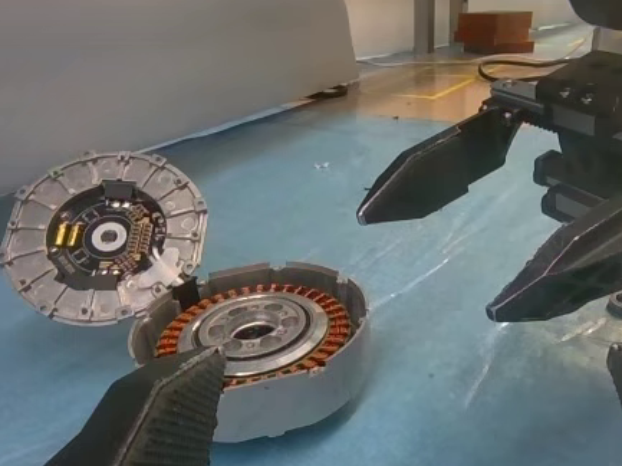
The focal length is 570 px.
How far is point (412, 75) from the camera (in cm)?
86.4
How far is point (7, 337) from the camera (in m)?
0.29
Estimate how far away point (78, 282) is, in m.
0.25
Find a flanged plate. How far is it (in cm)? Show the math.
Pixel: (105, 232)
Edge pixels: (19, 290), (193, 184)
Apparent size = sqrt((193 - 19)**2 + (290 - 184)**2) = 204 px
Actual size ~ 8.8 cm
Distance = focal length * actual size / apparent size = 570 * 8.8 / 204 = 24.6 cm
